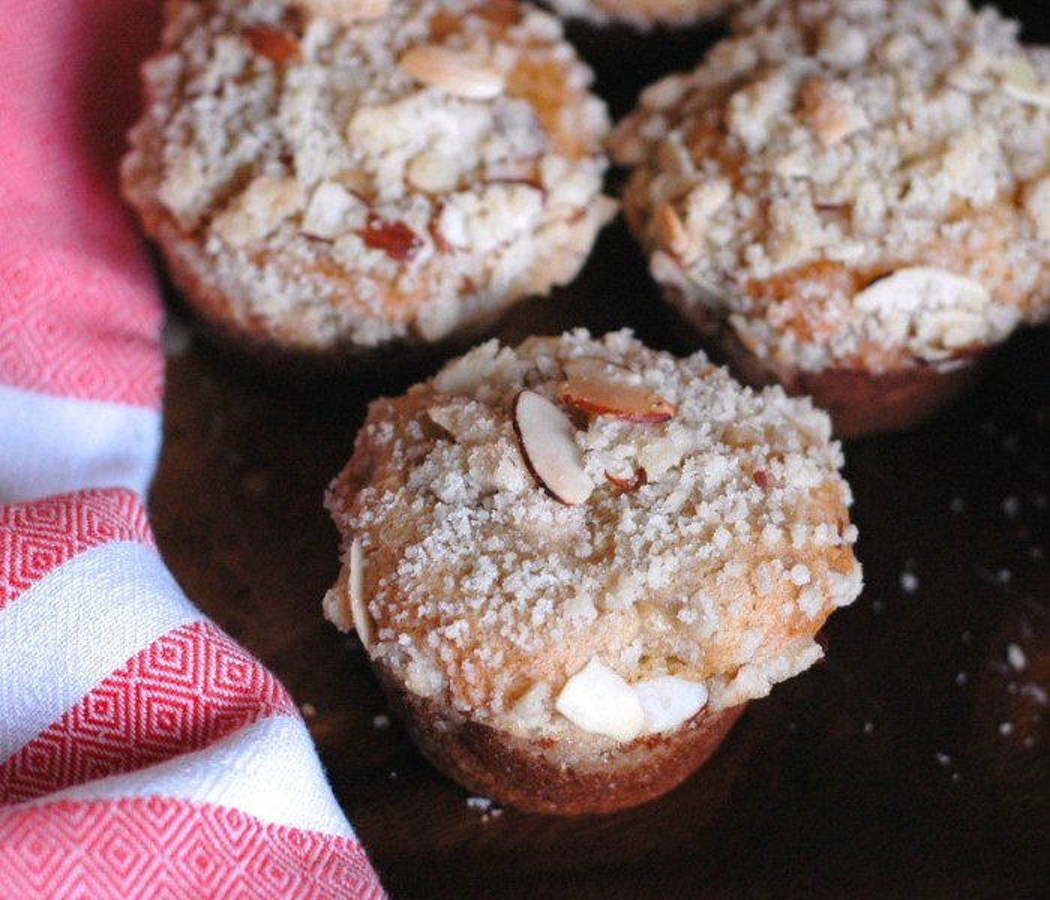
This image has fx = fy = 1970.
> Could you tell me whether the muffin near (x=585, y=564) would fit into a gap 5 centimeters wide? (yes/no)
no
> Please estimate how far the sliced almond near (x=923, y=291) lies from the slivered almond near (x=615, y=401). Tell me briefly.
The distance is about 6.2 centimeters.
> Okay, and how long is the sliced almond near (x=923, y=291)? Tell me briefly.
2.1 centimeters.
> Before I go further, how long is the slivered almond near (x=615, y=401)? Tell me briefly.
around 1.7 centimeters
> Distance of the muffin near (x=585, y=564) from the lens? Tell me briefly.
27.3 centimeters, roughly.
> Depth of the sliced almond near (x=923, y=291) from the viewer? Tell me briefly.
Its depth is about 31.5 centimeters.
